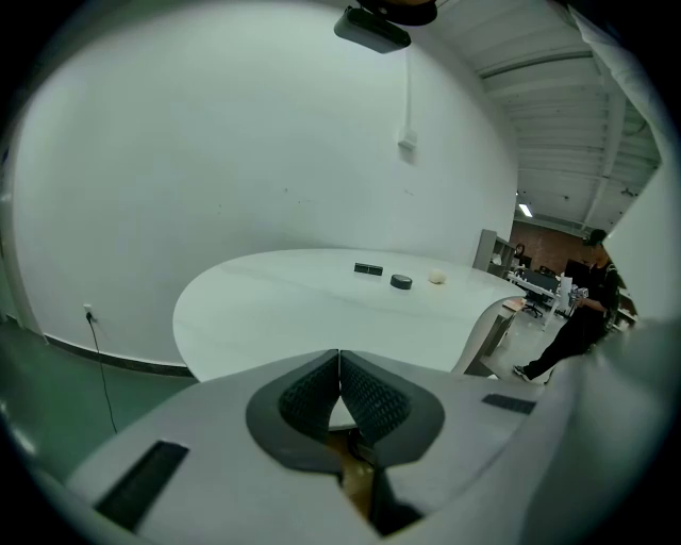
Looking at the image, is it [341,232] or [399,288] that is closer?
[399,288]

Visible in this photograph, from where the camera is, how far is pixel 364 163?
614 millimetres

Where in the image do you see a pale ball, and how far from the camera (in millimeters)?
(436, 278), 428 millimeters

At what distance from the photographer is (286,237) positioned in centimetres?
60.5

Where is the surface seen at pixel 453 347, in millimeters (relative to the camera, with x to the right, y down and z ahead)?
(159, 103, 188)

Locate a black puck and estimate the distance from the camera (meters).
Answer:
(401,282), 0.362 meters

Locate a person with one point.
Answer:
(575, 320)

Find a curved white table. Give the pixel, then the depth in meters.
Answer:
(267, 320), 0.205 meters

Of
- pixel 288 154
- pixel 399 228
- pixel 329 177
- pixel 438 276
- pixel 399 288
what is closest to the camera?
pixel 399 288

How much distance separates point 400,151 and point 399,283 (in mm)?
704

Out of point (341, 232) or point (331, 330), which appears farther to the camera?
point (341, 232)

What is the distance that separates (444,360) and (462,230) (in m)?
1.215

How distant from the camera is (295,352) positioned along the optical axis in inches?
6.43

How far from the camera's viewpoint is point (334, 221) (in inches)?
25.82

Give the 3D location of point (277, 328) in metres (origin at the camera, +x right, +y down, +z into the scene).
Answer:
(-0.084, 0.070, 0.195)

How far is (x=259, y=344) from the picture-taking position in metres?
0.165

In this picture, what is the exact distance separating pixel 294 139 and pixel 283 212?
28.6 centimetres

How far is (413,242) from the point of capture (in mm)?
852

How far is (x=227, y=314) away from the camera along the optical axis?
19.9 centimetres

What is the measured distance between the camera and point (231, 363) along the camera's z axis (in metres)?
0.132

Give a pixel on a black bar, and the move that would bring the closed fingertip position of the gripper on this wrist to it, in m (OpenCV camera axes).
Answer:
[369,269], offset (0.069, -0.066, 0.322)

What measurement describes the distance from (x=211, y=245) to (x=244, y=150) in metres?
0.370
